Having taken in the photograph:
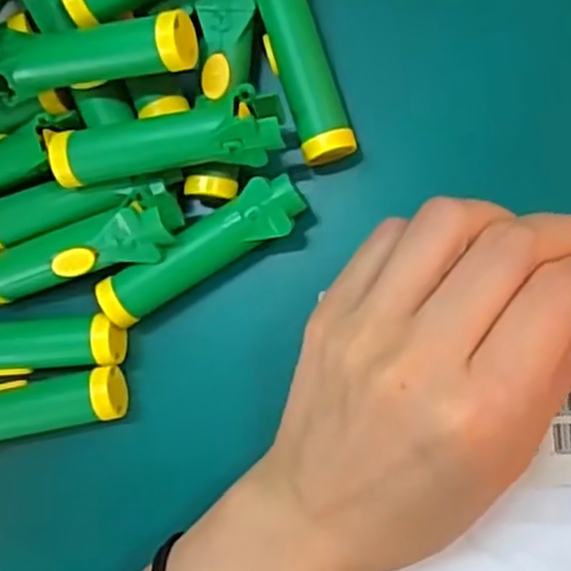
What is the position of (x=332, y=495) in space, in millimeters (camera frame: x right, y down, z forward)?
(14, 63, 230)

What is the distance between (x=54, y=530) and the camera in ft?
0.994

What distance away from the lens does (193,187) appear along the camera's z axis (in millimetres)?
276

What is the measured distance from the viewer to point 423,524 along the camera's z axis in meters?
0.223

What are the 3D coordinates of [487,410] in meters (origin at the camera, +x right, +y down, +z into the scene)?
(0.052, 0.032, 0.193)

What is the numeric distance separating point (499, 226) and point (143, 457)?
0.164m

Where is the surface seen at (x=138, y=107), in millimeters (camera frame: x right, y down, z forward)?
(-54, -66, 283)

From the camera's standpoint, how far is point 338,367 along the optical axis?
22.2 cm

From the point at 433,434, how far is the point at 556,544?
9.6 centimetres

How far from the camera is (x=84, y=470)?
0.297 meters

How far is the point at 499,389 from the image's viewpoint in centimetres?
19.5

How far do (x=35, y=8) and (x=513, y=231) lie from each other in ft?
0.652

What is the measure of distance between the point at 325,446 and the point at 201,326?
91 millimetres

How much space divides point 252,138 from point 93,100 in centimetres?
7.3

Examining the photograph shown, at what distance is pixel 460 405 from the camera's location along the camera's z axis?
19.5 cm

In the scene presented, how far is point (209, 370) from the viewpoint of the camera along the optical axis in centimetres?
30.4

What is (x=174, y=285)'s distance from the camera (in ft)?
0.905
